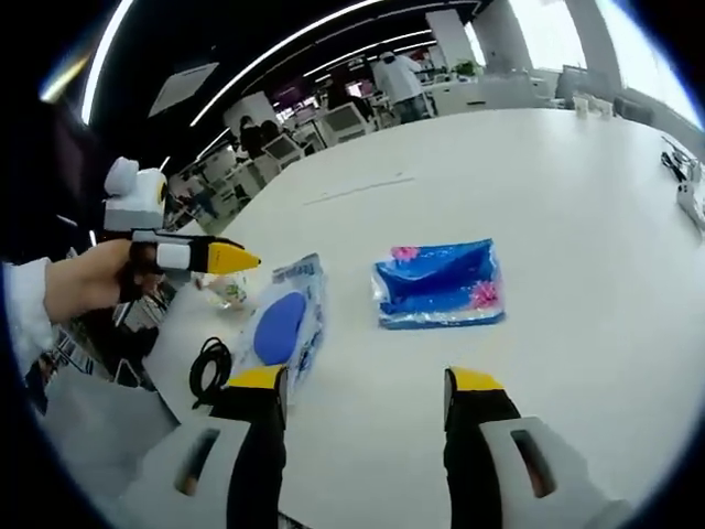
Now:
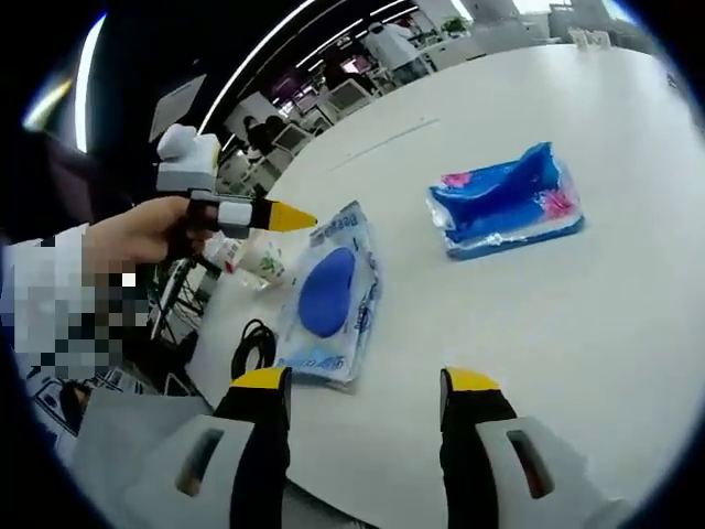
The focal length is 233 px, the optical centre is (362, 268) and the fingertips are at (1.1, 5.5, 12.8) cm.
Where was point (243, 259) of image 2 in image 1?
[212, 282]
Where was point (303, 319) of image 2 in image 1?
[256, 347]
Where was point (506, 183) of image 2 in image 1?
[443, 271]
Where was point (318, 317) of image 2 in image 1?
[269, 349]
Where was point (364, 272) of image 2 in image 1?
[310, 321]
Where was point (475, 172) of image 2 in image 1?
[423, 249]
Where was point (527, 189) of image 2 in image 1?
[463, 276]
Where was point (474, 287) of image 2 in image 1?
[394, 353]
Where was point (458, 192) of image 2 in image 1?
[400, 270]
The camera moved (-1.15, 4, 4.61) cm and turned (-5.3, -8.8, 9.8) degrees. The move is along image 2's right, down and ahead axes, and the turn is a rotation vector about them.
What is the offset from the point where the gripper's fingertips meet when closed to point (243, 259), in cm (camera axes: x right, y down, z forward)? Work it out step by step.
Match in image 1: (212, 282)
Lens distortion: too large to triangulate
Estimated depth ≈ 30.1 cm
Right of the camera ≈ -16.8 cm
Down from the camera ≈ -1.2 cm
Offset = (right, down, depth) - fingertips = (-16.8, -1.2, 30.1) - (1.1, 5.5, 12.8) = (-17.9, -6.7, 17.3) cm
Would closing now pinch that exact spot? no
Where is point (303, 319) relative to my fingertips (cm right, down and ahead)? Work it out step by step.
Match in image 1: (256, 347)
Lens distortion: too large to triangulate
Estimated depth ≈ 25.8 cm
Right of the camera ≈ -6.8 cm
Down from the camera ≈ 5.9 cm
Offset = (right, down, depth) - fingertips = (-6.8, 5.9, 25.8) - (1.1, 5.5, 12.8) = (-7.9, 0.4, 13.0) cm
Would closing now pinch that exact spot? no
